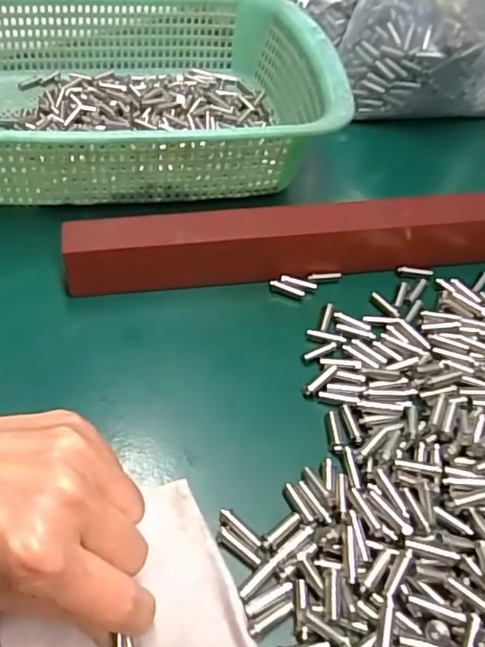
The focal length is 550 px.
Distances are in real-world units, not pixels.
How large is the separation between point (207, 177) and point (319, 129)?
7.6 centimetres

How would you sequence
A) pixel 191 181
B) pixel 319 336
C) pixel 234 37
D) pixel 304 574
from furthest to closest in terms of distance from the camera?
1. pixel 234 37
2. pixel 191 181
3. pixel 319 336
4. pixel 304 574

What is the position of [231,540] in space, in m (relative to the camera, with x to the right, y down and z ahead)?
(-0.006, 0.090, 0.240)

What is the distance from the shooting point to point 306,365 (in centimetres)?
30.7

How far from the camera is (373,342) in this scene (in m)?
0.318

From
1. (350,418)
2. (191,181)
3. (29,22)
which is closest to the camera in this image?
(350,418)

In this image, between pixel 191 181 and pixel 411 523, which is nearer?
pixel 411 523

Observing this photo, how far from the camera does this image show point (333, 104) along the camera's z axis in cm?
35.1

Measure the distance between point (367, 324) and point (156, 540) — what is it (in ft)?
0.549

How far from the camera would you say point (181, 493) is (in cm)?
25.1

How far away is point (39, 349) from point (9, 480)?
13.5 centimetres

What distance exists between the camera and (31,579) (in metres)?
0.162

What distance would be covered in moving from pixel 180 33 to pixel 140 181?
0.198 metres

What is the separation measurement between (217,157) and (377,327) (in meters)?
0.142

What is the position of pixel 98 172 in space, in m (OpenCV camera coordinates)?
(-0.091, -0.095, 0.335)

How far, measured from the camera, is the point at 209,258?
321mm

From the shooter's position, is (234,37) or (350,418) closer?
(350,418)

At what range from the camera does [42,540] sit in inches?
6.45

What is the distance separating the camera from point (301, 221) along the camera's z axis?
0.326 metres

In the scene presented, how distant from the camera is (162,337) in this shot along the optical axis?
30.8 centimetres

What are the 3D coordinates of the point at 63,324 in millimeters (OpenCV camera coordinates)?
(-104, 1, 311)

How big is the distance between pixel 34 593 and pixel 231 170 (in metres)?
0.270

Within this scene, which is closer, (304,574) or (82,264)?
(304,574)
